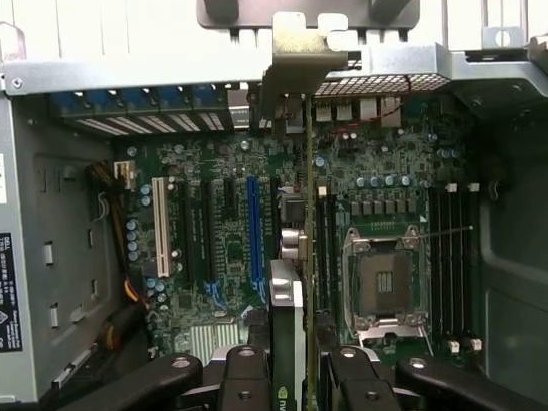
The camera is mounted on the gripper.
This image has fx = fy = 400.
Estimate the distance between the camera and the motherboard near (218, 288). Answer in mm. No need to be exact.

That's 353mm.

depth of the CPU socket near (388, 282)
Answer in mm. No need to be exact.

361mm from the camera.

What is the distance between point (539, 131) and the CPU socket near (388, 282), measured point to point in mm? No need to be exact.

About 169mm apart.

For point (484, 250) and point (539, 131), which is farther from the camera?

That's point (484, 250).

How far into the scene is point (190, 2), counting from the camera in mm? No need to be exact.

Somewhere near 361mm.

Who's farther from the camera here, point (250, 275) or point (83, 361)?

Point (250, 275) is the farther one.

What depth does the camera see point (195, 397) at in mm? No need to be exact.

I'd say 95mm.

